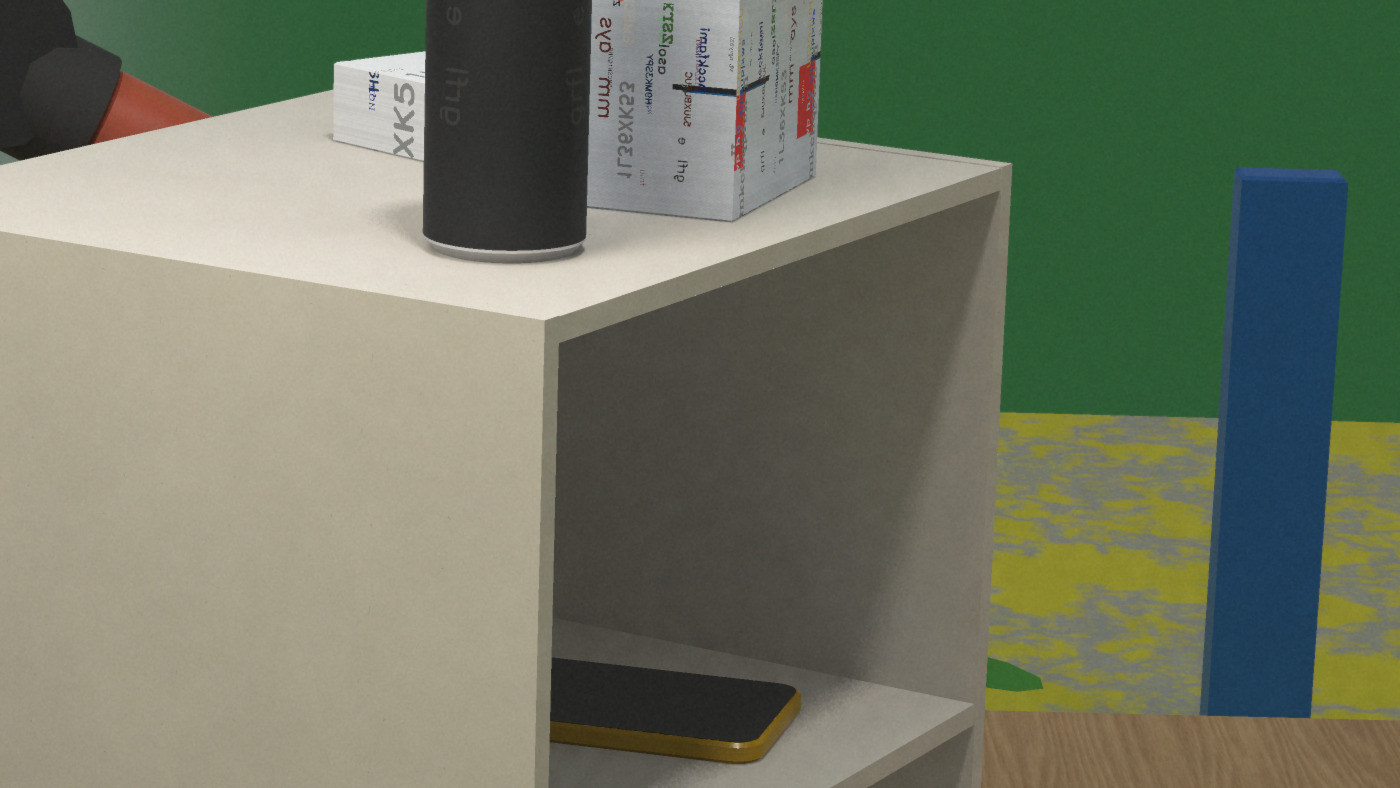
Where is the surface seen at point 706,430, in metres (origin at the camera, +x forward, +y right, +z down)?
(1.578, 0.003, 0.014)

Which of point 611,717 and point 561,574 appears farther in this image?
point 561,574

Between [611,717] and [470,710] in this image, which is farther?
[611,717]

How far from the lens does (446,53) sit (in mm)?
1293

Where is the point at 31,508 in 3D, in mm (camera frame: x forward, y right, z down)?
(1344, -220, 38)

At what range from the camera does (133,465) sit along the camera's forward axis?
1.318 meters

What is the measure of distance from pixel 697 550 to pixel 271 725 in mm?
315

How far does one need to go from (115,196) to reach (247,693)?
7.44 inches

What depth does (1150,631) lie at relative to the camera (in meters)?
5.071

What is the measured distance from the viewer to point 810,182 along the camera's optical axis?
1453 mm

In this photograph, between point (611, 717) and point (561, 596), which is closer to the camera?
point (611, 717)

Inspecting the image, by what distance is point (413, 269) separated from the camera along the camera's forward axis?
129.2cm

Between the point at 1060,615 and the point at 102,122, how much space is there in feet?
11.343

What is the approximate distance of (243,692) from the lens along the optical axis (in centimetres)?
131.3

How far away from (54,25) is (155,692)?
504 millimetres

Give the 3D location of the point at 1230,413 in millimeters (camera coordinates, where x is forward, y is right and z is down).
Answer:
(4474, 582, 21)

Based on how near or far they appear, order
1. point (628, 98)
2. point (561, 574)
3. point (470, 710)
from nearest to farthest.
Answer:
point (470, 710) → point (628, 98) → point (561, 574)

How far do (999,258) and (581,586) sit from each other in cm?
23.5

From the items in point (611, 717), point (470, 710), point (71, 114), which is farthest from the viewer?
point (71, 114)

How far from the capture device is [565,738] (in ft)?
4.853

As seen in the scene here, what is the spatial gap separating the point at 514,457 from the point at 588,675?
305 millimetres

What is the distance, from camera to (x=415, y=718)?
1.281 meters

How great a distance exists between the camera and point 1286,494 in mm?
4498
